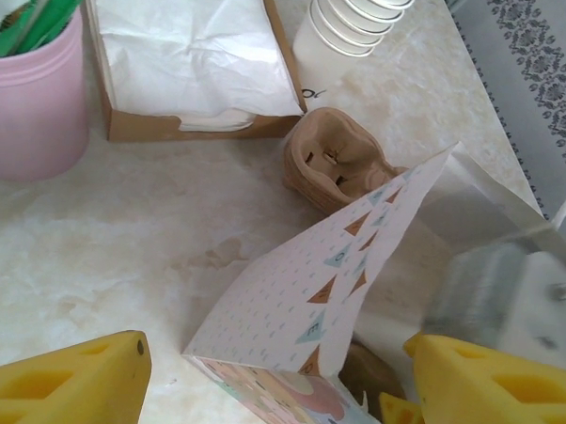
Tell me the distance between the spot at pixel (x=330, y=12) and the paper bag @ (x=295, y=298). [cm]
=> 30.0
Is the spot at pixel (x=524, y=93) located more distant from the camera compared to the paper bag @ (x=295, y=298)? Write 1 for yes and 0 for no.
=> 1
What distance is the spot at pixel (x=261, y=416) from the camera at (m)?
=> 0.323
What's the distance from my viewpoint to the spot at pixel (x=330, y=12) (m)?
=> 0.365
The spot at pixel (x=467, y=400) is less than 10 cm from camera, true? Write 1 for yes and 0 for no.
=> 1
